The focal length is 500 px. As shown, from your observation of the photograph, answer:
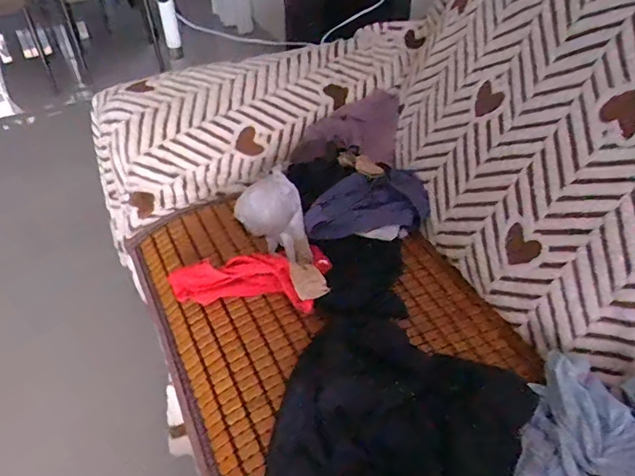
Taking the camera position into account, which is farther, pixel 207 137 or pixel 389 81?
pixel 389 81

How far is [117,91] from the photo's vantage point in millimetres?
1087

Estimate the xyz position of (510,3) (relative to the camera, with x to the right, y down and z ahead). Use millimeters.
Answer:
(361, -439, 944)

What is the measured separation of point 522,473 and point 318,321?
0.348m

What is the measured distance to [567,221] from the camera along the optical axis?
30.75 inches

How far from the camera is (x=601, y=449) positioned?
0.623 metres

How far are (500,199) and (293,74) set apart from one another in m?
0.571

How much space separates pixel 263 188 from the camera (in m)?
0.966

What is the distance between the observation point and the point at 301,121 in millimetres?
1142

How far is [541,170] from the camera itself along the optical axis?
831mm

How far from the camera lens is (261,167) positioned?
1132 millimetres

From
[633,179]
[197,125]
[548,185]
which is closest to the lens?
[633,179]

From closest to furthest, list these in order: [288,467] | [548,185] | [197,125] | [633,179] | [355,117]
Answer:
[288,467], [633,179], [548,185], [197,125], [355,117]

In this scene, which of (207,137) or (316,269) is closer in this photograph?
(316,269)

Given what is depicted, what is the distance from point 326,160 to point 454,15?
0.417 meters

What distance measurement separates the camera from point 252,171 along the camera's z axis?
1.127 meters

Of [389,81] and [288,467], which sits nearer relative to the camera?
[288,467]

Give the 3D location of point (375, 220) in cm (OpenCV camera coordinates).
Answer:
(11.5, -3.4, 99.0)

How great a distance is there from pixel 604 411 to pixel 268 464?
1.451 ft

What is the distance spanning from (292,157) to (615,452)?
0.790m

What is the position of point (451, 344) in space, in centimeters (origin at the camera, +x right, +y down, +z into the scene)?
(21.6, 17.2, 81.3)

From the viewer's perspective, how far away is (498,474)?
2.046 ft

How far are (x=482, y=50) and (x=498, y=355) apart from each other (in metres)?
0.569
